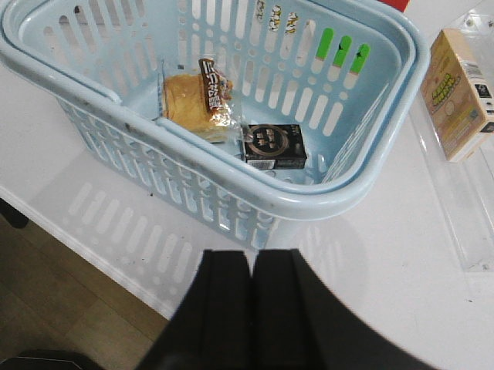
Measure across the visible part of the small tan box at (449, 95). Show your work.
Physical size ≈ 8.2 cm
Endpoints: (426, 104), (486, 82)
Apparent size = sqrt((486 - 426)^2 + (104 - 82)^2) = 64 px
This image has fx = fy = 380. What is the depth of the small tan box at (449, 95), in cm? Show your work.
Distance = focal length * physical size / apparent size = 380 * 8.2 / 64 = 48.7 cm
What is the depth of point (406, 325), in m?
0.377
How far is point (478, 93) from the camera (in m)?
0.433
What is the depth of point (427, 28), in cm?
62.8
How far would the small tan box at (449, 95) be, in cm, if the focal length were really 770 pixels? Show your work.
Distance = focal length * physical size / apparent size = 770 * 8.2 / 64 = 98.7 cm
